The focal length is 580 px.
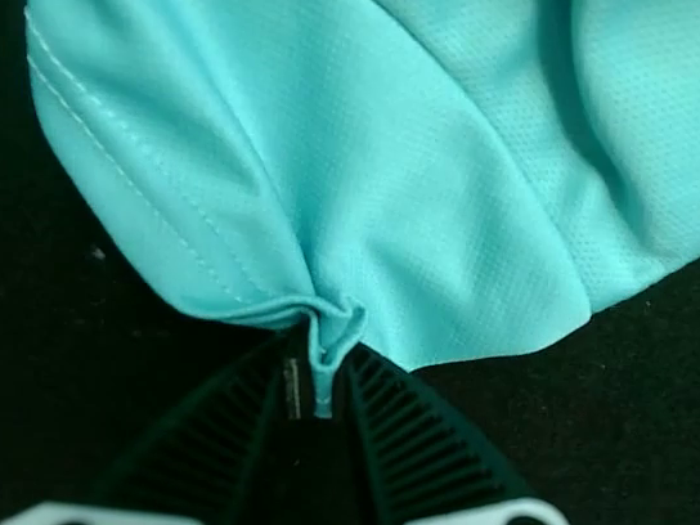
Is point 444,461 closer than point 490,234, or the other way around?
point 444,461

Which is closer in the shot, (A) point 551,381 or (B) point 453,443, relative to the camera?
(B) point 453,443

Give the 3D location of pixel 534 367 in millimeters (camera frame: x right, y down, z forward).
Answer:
(48, 27, 153)

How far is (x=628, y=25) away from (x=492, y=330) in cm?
6.9

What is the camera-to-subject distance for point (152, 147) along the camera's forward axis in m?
0.12

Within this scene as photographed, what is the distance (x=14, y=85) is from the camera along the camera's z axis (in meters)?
0.13

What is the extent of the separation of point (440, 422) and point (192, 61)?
8.3 centimetres

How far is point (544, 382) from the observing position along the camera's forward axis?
0.508ft

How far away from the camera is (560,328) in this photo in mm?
136

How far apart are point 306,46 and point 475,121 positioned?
0.04m

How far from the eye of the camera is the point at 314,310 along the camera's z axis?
130mm

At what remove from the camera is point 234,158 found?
12.2cm

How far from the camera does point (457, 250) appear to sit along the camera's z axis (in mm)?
131

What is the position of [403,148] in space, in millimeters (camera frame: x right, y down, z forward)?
(11, -24, 123)

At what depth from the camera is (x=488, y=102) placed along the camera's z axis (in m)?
0.12

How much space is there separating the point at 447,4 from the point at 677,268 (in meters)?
0.08

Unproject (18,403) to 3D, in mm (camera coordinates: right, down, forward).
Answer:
(-92, 39, 161)

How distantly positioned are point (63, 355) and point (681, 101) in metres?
0.16

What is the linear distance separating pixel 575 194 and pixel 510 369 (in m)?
0.05

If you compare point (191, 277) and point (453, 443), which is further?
point (191, 277)

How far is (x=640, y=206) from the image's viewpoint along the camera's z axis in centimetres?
12.5
